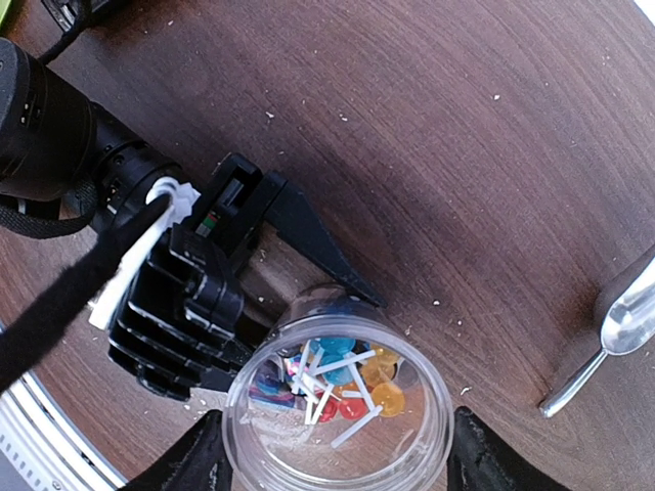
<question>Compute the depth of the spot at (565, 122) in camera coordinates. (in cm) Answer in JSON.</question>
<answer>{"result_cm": 22}</answer>
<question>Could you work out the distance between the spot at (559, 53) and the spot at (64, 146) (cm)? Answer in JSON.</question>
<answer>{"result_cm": 34}</answer>
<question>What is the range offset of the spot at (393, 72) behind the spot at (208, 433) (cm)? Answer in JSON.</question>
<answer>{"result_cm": 14}</answer>
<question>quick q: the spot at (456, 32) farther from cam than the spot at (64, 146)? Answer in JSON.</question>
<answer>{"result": true}</answer>
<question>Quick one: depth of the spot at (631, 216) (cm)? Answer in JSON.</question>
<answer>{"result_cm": 22}</answer>
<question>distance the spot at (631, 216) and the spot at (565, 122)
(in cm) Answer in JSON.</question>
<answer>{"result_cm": 10}</answer>
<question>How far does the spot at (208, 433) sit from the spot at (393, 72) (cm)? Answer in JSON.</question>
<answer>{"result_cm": 23}</answer>
